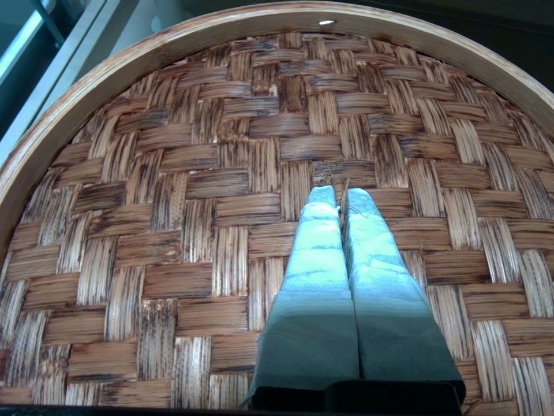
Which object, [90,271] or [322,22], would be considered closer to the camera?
[90,271]

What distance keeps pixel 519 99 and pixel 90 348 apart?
0.21m

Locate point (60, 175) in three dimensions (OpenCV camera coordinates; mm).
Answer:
(-94, -14, 172)

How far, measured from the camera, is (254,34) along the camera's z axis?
0.674 ft

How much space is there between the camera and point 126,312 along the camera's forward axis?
0.14 meters

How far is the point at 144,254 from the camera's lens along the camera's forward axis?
0.486 feet

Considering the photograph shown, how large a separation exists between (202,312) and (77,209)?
0.232 ft

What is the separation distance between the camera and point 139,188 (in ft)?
0.54

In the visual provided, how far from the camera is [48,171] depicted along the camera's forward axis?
0.567 ft

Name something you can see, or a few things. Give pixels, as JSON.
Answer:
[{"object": "lid", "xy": [179, 191]}]

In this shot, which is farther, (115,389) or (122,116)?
(122,116)

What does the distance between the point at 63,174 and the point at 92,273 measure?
52mm

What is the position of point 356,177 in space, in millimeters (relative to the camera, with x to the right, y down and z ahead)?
(34, -13, 160)

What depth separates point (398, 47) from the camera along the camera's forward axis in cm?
20.0

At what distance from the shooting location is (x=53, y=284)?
0.482 feet

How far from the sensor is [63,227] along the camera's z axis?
0.516ft

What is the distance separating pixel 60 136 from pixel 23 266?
0.06m

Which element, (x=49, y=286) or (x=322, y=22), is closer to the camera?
(x=49, y=286)
